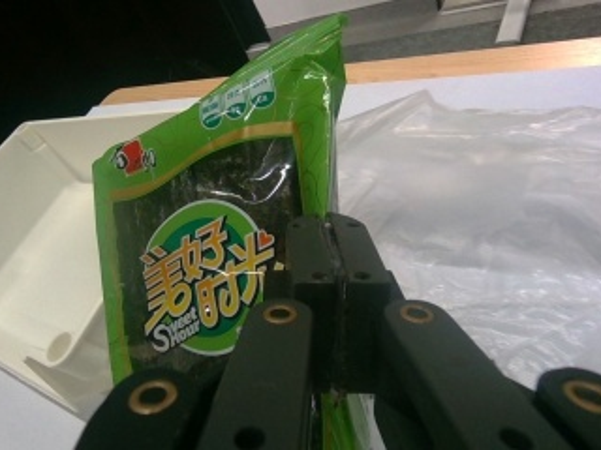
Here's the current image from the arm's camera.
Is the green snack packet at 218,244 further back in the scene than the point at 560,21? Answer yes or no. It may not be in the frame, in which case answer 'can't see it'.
No.
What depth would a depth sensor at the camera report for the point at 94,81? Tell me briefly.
Depth: 116.7 centimeters.
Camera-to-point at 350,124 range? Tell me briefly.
Depth: 21.3 centimeters.
